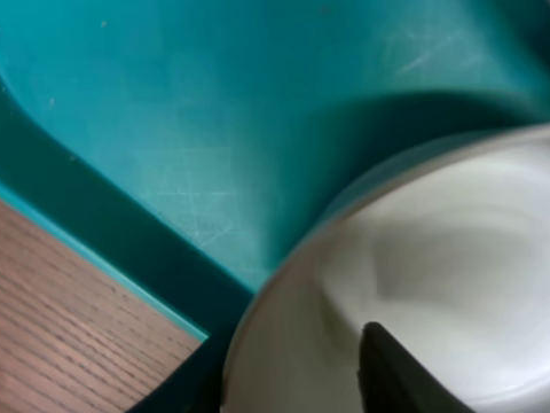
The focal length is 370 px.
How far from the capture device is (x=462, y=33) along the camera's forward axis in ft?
0.272

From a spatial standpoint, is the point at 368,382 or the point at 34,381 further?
the point at 34,381

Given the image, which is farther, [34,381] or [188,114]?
[34,381]

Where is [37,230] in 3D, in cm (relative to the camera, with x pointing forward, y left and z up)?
(12.4, 7.6, -0.8)

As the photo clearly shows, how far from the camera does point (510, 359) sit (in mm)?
103

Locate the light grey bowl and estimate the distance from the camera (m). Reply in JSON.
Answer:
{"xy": [487, 230], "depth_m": 0.089}

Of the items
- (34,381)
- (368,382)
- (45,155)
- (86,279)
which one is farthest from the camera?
(34,381)

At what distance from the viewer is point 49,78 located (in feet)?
0.333

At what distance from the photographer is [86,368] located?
0.144m

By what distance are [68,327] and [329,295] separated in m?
0.097

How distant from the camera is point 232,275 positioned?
4.58 inches

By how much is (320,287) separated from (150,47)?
0.075 metres

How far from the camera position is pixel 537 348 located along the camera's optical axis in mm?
100

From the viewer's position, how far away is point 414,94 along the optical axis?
0.089m

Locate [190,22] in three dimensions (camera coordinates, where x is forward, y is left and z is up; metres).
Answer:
(0.091, 0.020, 0.045)

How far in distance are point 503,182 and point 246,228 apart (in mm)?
68

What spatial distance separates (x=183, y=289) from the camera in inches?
4.30
